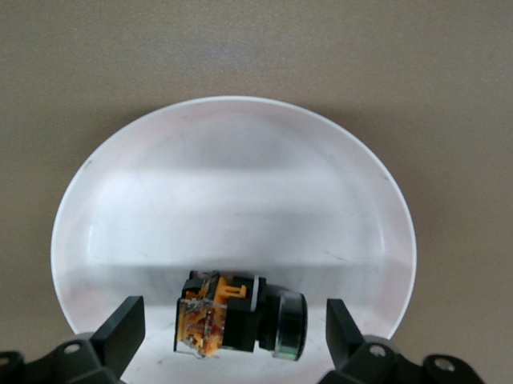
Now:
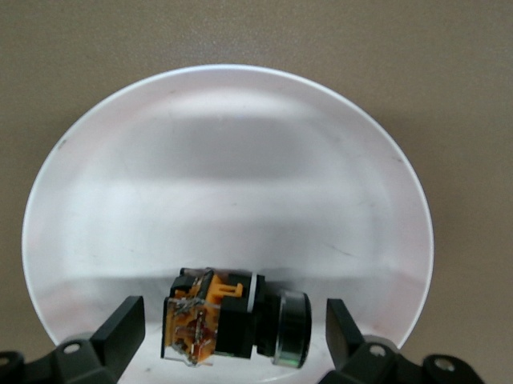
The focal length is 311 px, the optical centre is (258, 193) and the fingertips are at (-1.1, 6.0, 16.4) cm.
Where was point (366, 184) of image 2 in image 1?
[357, 197]
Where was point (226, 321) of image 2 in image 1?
[232, 319]
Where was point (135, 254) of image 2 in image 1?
[149, 255]
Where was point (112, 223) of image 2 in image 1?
[129, 229]
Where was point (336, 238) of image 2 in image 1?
[329, 244]
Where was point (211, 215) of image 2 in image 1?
[215, 220]
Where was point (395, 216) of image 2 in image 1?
[383, 225]
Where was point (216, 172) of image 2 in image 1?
[221, 183]
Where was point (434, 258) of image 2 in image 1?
[417, 258]
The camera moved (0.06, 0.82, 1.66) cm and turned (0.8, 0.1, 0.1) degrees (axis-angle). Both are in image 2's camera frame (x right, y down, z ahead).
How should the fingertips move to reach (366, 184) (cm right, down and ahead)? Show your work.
In image 1: (357, 197)
Lens distortion: small
Corrected for the turn = (357, 197) rotated by (-0.8, -0.1, -0.1) degrees = (356, 201)
Parallax in y = 201 − 184 = 17 px
Pixels from centre = 201 − 193 = 8 px
Depth = (focal length × move down − pixels from centre × move ahead) ÷ parallax = (311 × 0.82 − 8 × 1.66) ÷ 17 = (255.02 − 13.28) ÷ 17 = 241.74 ÷ 17 = 14.2 cm
Right of the camera = (x − centre x) × depth ÷ focal length = (366 − 258) × 14.2 ÷ 311 = 4.9 cm
Down from the camera = (y − centre y) × depth ÷ focal length = (184 − 193) × 14.2 ÷ 311 = -0.4 cm
From the fingertips = (right, down, depth) − fingertips = (4.9, -0.4, 14.2) − (-1.1, 6.0, 16.4) = (6.0, -6.4, -2.2) cm
Between the fingers? no
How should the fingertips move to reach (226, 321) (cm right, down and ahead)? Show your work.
In image 1: (232, 319)
Lens distortion: small
Corrected for the turn = (232, 319) rotated by (-0.8, -0.1, -0.1) degrees = (232, 324)
Parallax in x = 232 − 226 = 6 px, too small to triangulate
Estimated depth ≈ 13.4 cm
Right of the camera = (x − centre x) × depth ÷ focal length = (226 − 258) × 13.4 ÷ 311 = -1.4 cm
Down from the camera = (y − centre y) × depth ÷ focal length = (321 − 193) × 13.4 ÷ 311 = 5.5 cm
From the fingertips = (right, down, depth) − fingertips = (-1.4, 5.5, 13.4) − (-1.1, 6.0, 16.4) = (-0.3, -0.5, -3.0) cm
Between the fingers? maybe
